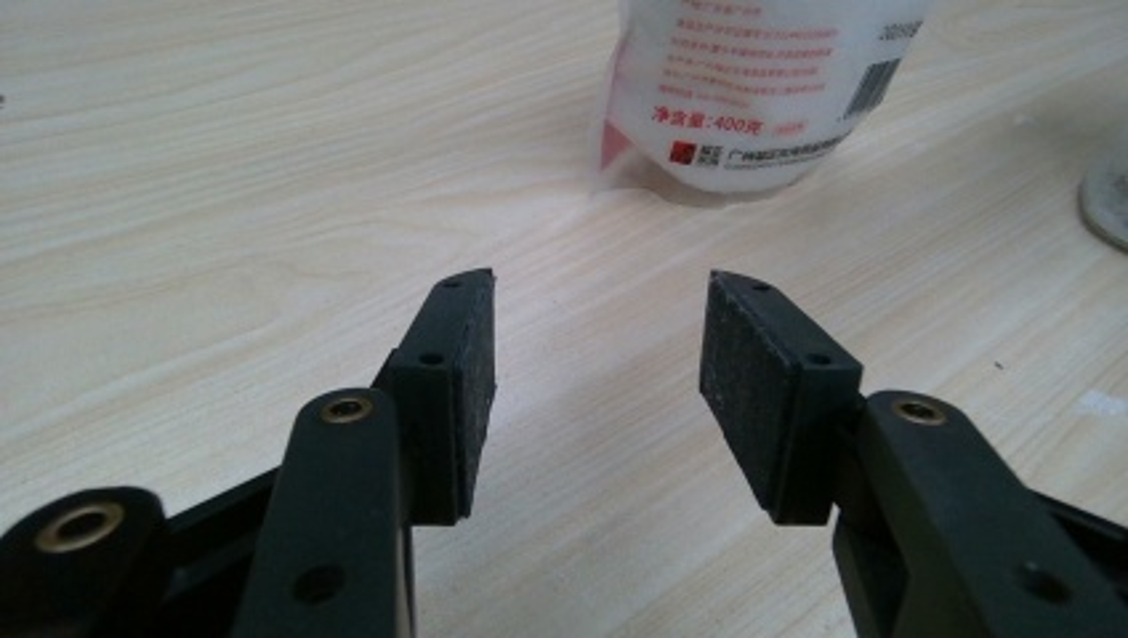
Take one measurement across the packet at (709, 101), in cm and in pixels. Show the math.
True size ≈ 10.2 cm
Edges: (602, 101), (879, 101)
Size in the image = 879 − 602 = 277 px
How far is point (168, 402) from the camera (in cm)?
15.4
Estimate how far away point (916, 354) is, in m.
0.19
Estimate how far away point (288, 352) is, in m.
0.17
